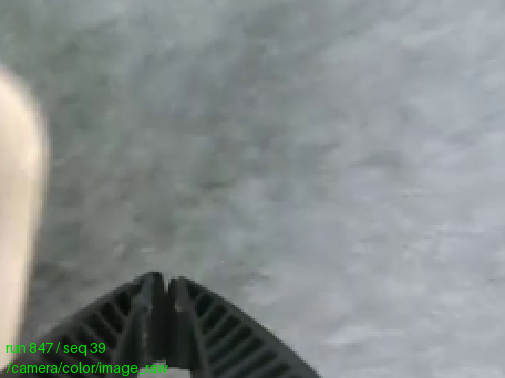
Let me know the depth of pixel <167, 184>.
~21.0 centimetres
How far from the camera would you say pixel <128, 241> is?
~20.4 centimetres
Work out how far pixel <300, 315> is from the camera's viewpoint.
~22.1 centimetres
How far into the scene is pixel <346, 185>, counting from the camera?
~23.1 centimetres
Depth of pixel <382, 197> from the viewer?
~23.5 centimetres
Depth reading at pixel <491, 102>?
~25.4 centimetres
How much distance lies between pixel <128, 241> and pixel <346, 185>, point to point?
~8.8 centimetres
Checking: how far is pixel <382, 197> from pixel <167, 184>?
~8.6 centimetres
